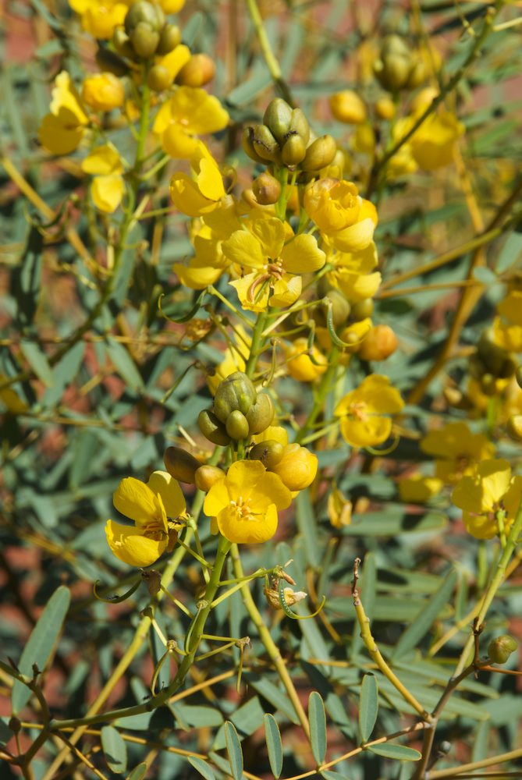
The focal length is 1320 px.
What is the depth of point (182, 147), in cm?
40.7
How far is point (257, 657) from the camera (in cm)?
41.7
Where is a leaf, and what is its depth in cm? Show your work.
Location: (41, 643)
Endpoints: (13, 714), (65, 586)
Span in pixels = √((65 - 13)² + (714 - 586)²) = 138 px
Actual span ≈ 4.0 cm
Distance = focal length × actual span / span in pixels = 1320 × 4.0 / 138 = 38.3 cm
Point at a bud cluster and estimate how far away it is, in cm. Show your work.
Location: (287, 140)
Endpoints: (248, 125), (334, 157)
Span in pixels = √((334 - 248)² + (157 - 125)²) = 92 px
Actual span ≈ 2.3 cm
Distance = focal length × actual span / span in pixels = 1320 × 2.3 / 92 = 33.0 cm
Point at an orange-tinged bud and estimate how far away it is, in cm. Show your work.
Location: (296, 467)
Endpoints: (294, 490), (299, 444)
Span in pixels = √((299 - 294)² + (490 - 444)²) = 46 px
Actual span ≈ 1.1 cm
Distance = focal length × actual span / span in pixels = 1320 × 1.1 / 46 = 31.6 cm
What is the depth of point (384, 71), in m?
0.46
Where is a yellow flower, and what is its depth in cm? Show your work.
Location: (271, 261)
Endpoints: (262, 211), (278, 306)
Span in pixels = √((278 - 262)² + (306 - 211)²) = 96 px
Actual span ≈ 2.4 cm
Distance = focal length × actual span / span in pixels = 1320 × 2.4 / 96 = 33.0 cm
